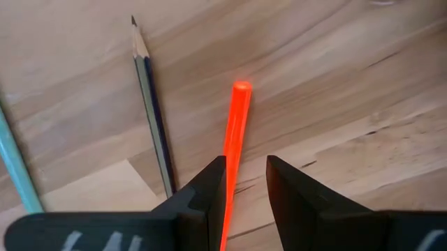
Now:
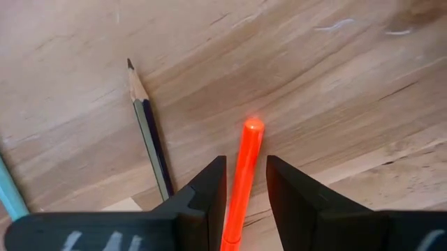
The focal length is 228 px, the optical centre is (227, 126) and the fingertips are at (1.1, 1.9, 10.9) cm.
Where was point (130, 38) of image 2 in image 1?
out of view
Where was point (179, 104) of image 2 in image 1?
[178, 65]
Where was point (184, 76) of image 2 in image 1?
[184, 36]
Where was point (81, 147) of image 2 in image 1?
[81, 106]
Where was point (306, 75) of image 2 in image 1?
[297, 41]
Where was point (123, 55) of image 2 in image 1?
[128, 13]
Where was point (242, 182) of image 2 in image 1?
[233, 145]
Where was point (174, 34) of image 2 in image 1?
out of view
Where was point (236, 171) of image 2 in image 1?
[228, 134]
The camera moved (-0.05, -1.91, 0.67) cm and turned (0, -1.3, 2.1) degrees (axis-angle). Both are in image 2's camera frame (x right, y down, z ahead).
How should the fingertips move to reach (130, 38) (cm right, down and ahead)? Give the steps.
Same point in image 1: out of view, so can't triangulate
Depth: about 9.3 cm
Right of the camera = (x - centre x) * depth / focal length = (130 - 227) * 9.3 / 228 = -4.0 cm
Down from the camera = (y - centre y) * depth / focal length = (38 - 126) * 9.3 / 228 = -3.6 cm
From the fingertips = (right, down, depth) - fingertips = (-4.0, -3.6, 9.3) - (1.1, 1.9, 10.9) = (-5.1, -5.5, -1.6) cm
Would closing now pinch that exact spot? no
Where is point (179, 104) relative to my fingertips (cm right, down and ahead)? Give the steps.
Same point in image 1: (178, 65)
Lens distortion: small
With the camera's turn undone = (178, 65) rotated by (0, 1.3, -2.1) degrees = (181, 67)
Disparity in y = 67 - 104 = -37 px
Pixels from centre = 67 - 126 = -59 px
Depth = (focal length * move down - pixels from centre * move ahead) / disparity = (228 * (-1.91) - (-59) * 0.67) / (-37) = (-435.48 - (-39.53)) / (-37) = -395.95 / (-37) = 10.7 cm
Right of the camera = (x - centre x) * depth / focal length = (179 - 227) * 10.7 / 228 = -2.3 cm
Down from the camera = (y - centre y) * depth / focal length = (104 - 126) * 10.7 / 228 = -1.0 cm
From the fingertips = (right, down, depth) - fingertips = (-2.3, -1.0, 10.7) - (1.1, 1.9, 10.9) = (-3.4, -2.9, -0.2) cm
Would closing now pinch that exact spot? no
